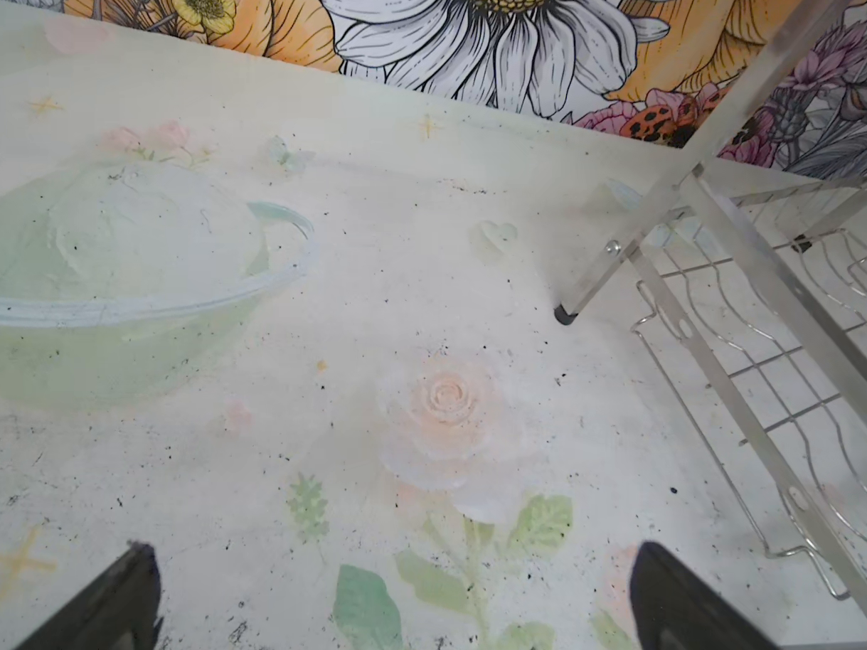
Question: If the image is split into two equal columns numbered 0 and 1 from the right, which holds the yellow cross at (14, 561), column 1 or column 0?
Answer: column 1

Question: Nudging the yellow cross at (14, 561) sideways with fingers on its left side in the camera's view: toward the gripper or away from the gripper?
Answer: toward the gripper

